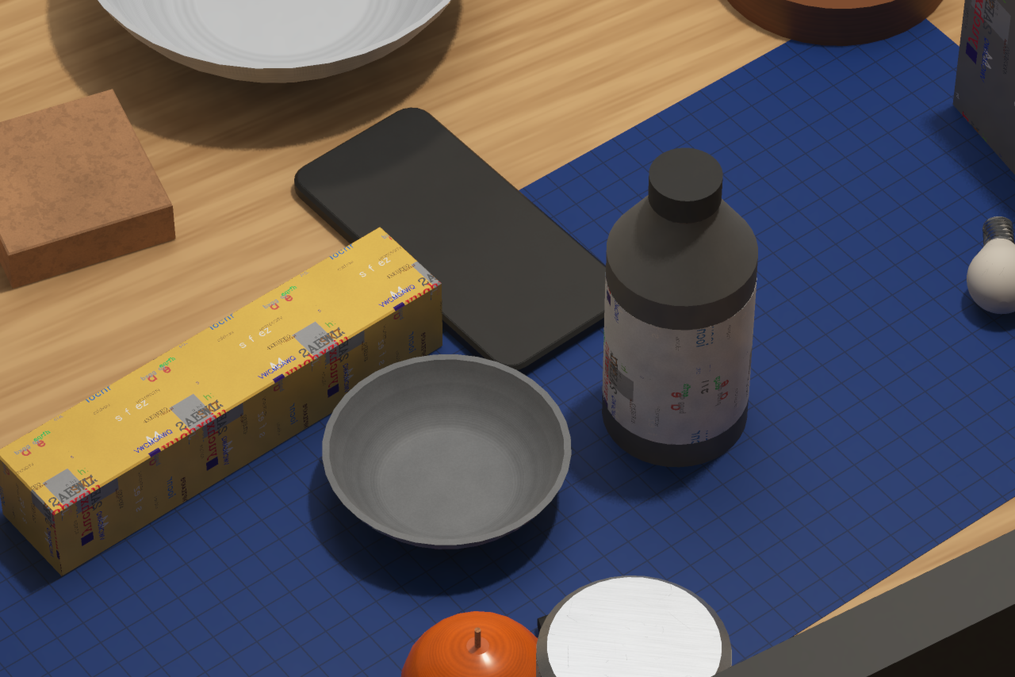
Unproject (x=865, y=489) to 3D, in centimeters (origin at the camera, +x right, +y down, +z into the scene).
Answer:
(15.2, 6.4, 174.8)

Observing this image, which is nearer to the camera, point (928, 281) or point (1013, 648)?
point (1013, 648)

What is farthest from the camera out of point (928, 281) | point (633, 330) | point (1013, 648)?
point (928, 281)

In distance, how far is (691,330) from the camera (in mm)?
1691

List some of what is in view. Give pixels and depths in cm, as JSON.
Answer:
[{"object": "bottle", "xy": [679, 317], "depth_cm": 168.4}, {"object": "box", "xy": [217, 400], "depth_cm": 172.5}]

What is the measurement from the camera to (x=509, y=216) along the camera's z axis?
1.84 m

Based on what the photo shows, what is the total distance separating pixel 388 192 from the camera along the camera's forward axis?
185.2cm

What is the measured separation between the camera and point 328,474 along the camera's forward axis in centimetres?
171.8

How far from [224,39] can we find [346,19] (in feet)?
0.19

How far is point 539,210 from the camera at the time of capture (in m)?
1.84

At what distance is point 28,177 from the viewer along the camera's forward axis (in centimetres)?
183.7

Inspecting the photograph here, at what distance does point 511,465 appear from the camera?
175.0 centimetres

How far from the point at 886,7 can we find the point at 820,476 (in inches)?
10.62

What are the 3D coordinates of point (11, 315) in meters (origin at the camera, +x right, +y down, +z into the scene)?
(-0.218, -0.010, 1.814)

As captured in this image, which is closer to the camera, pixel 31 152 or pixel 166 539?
pixel 166 539

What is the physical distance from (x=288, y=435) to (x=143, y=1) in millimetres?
268

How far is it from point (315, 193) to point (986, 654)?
0.83 m

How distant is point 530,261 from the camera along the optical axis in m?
1.82
